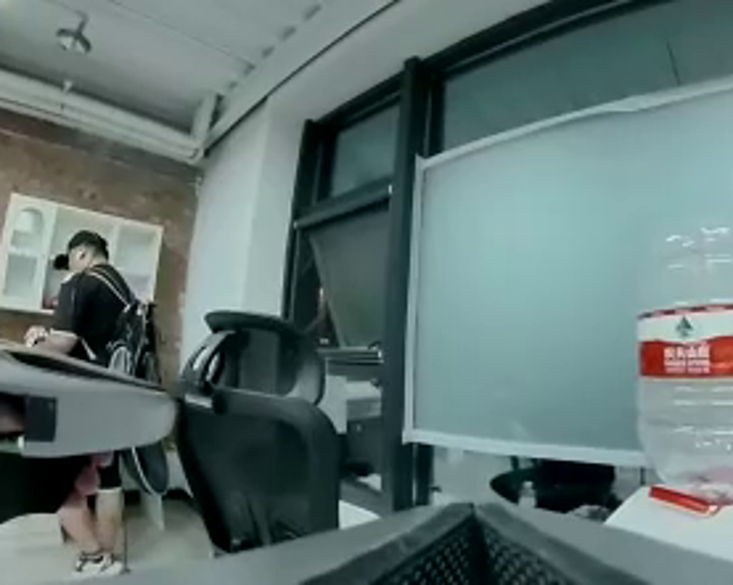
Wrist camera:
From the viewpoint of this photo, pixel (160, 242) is 2.7 m away.
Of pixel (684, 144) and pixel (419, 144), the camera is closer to pixel (684, 144).
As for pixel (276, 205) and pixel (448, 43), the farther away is pixel (276, 205).
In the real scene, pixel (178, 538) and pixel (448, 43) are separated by 3.0 m, point to point.
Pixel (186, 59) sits 2.3 m from the camera.
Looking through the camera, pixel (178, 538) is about 2.1 m away.
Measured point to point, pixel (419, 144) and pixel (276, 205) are 0.9 m apart.
